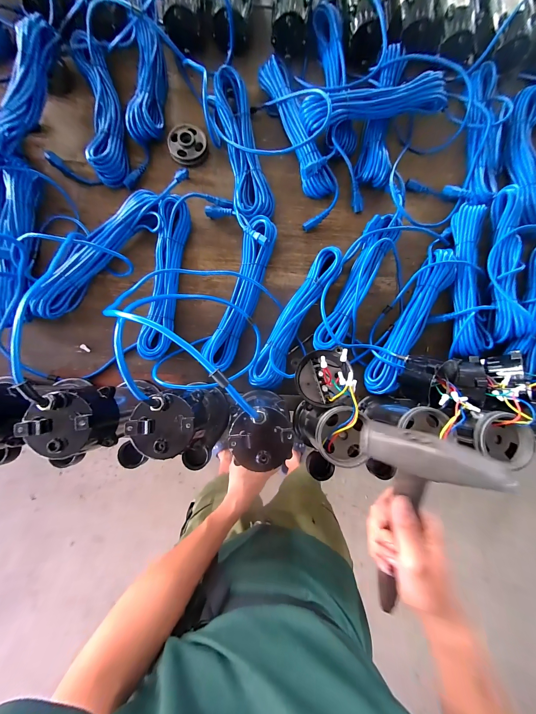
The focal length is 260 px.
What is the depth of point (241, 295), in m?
0.53
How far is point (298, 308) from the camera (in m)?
0.53
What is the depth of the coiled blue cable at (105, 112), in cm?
58.2
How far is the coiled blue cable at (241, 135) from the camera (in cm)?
58.9
